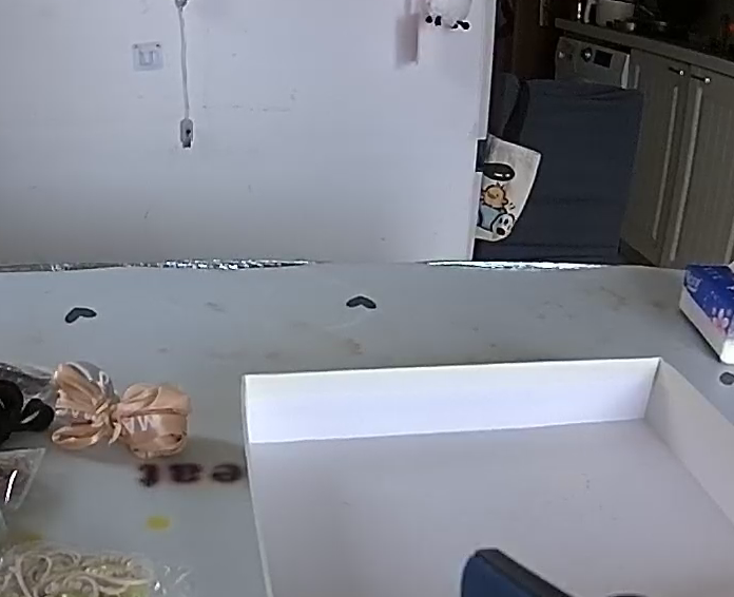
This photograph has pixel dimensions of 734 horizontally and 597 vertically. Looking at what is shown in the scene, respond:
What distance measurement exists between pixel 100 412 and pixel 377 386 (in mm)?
184

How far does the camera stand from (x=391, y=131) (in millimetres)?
1587

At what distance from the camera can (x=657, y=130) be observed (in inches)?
108.87

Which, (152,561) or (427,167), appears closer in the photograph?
(152,561)

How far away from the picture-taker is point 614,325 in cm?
74.7

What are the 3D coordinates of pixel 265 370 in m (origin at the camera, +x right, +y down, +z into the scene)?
(-0.079, 0.057, 0.609)

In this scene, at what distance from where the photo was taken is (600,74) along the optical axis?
313.0 centimetres

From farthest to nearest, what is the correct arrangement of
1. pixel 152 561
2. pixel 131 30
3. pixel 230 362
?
pixel 131 30
pixel 230 362
pixel 152 561

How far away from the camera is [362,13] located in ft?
4.846

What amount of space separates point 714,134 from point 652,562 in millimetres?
2332

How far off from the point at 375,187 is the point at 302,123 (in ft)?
0.676

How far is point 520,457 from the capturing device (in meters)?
0.520

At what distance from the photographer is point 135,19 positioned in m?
1.396

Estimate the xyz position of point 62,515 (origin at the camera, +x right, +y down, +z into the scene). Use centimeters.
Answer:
(-17.7, 12.8, 42.5)

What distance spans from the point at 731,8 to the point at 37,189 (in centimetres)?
267.9

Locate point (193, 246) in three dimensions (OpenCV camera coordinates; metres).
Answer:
(-0.358, -0.110, 1.600)

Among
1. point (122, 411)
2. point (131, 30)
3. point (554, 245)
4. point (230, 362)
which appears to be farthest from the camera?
point (554, 245)

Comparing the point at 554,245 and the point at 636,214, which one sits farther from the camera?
the point at 636,214

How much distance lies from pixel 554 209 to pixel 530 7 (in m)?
2.223

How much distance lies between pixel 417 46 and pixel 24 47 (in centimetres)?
77.3

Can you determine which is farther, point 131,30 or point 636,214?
point 636,214

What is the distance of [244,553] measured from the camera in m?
0.417

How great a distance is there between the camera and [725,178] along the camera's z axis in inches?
94.03
